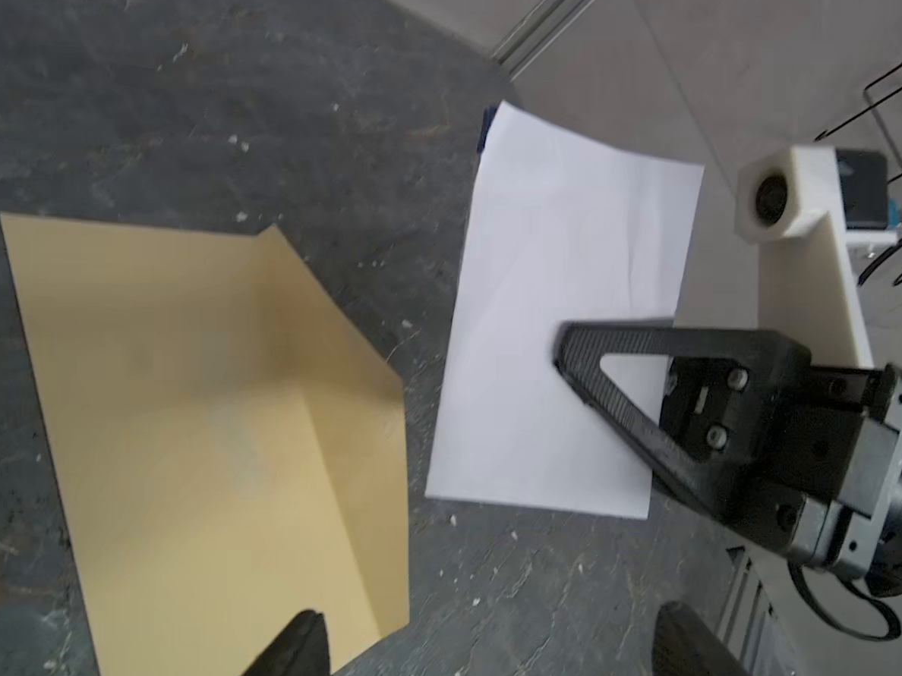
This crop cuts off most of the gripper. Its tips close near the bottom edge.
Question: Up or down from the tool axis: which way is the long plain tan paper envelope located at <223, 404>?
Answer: Down

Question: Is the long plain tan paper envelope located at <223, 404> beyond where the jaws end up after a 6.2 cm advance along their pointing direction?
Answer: Yes

